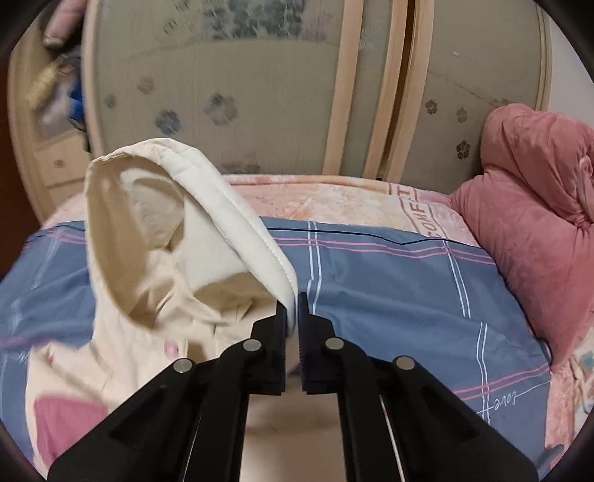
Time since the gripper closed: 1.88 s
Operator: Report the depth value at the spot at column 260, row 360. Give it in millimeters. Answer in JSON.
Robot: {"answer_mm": 72}
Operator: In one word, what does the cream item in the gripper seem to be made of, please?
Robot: Fabric
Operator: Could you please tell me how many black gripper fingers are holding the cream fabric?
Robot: Two black gripper fingers are holding it.
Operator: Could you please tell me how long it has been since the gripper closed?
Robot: 1.88 s
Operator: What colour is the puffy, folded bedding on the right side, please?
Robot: Dusty pink
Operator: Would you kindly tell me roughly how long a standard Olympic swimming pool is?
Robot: 50 metres
